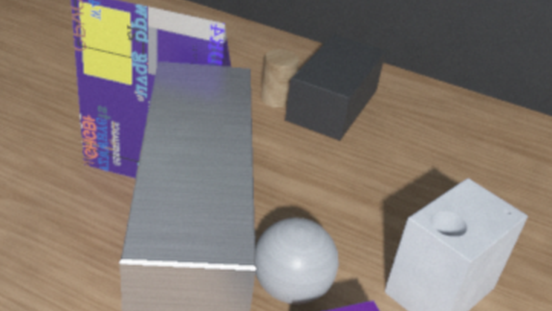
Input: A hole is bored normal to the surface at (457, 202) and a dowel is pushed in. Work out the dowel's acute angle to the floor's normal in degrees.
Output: 0
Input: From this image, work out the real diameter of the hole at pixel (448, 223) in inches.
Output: 0.9
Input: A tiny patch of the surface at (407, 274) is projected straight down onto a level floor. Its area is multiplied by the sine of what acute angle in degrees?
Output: 0
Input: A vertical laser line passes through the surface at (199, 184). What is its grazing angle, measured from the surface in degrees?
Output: 90
